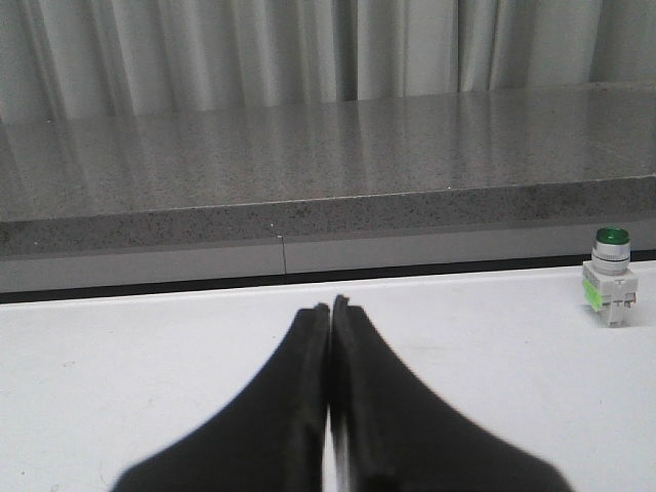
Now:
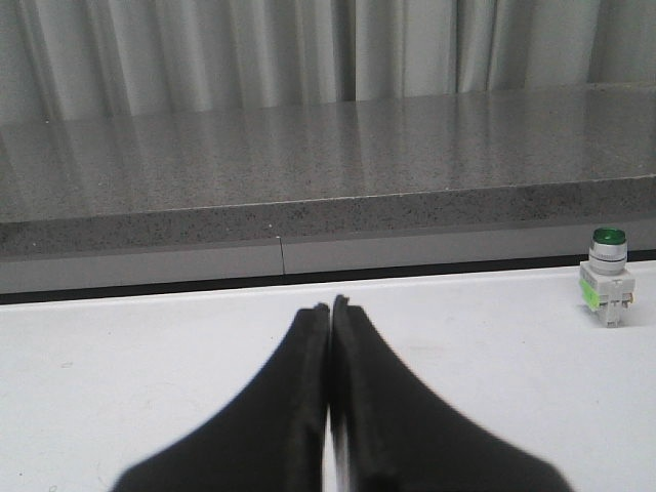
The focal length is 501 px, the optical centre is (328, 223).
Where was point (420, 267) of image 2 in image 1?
[422, 266]
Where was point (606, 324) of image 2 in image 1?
[609, 324]
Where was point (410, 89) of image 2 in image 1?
[411, 89]
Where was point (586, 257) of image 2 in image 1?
[589, 257]
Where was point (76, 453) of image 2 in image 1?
[77, 452]
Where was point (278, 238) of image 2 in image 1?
[279, 237]
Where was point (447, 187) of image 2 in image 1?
[449, 186]
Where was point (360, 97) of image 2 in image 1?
[361, 97]
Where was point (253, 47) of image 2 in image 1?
[255, 47]
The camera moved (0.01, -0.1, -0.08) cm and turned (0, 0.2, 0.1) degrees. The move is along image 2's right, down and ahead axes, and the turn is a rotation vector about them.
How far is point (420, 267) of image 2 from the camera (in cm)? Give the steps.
Match in image 1: (422, 266)
Lens distortion: small
With the camera's turn undone = (422, 266) rotated by (0, -0.2, -0.1) degrees = (420, 266)
Shift in y = 266 - 267 = -1 px, too small to triangulate
Estimated depth ≈ 55.0 cm
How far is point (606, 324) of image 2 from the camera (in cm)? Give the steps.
Match in image 1: (609, 324)
Lens distortion: small
With the camera's turn undone = (609, 324) rotated by (0, -0.2, -0.1) degrees = (607, 323)
Shift in x = 607 - 606 = 1 px, too small to triangulate
Estimated depth ≈ 43.0 cm
